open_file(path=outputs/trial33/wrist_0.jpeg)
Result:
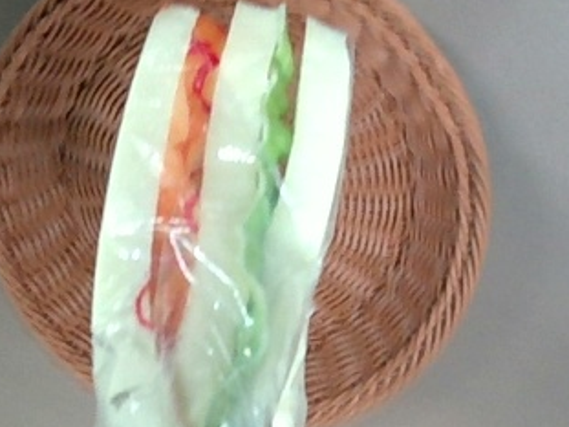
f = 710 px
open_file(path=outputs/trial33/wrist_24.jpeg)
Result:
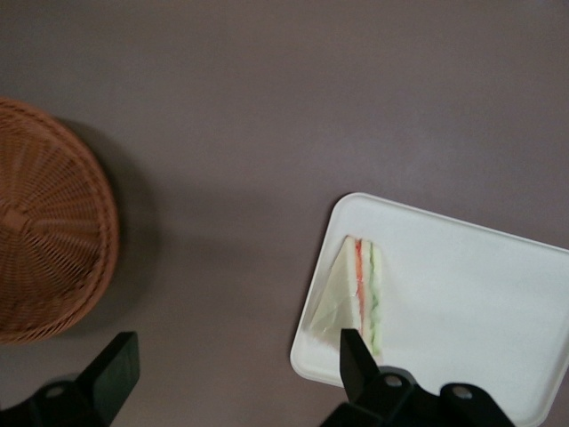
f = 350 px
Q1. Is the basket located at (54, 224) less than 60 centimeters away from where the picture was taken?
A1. Yes

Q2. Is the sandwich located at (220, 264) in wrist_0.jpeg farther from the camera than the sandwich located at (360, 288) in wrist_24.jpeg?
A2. No

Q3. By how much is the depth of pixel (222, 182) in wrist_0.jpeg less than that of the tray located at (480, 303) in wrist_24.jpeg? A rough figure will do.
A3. 33 centimeters

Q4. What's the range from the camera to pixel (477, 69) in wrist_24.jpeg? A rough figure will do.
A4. 43 centimeters

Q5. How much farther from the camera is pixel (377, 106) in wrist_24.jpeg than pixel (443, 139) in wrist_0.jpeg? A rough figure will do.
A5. 7 centimeters

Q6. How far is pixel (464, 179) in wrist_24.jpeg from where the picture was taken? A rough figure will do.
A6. 45 centimeters

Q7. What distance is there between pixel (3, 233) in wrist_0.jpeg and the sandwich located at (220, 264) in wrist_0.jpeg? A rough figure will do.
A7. 33 centimeters

